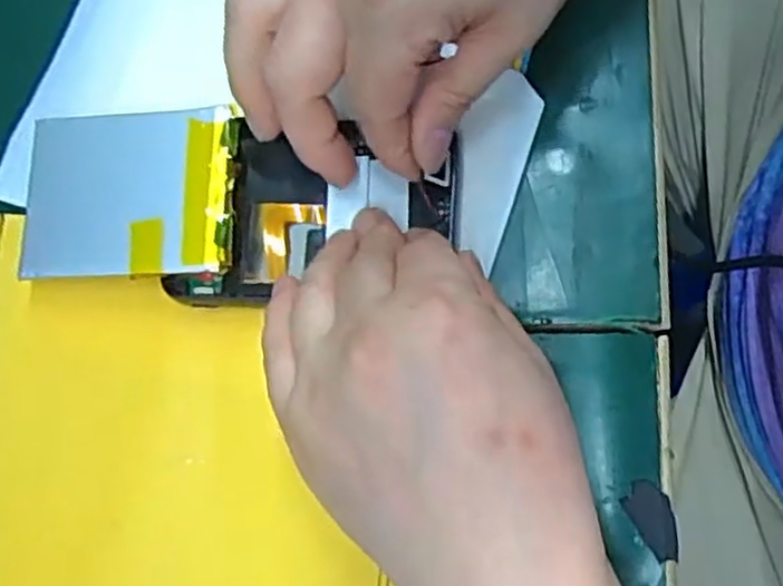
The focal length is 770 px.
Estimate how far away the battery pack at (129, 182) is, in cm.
28.6
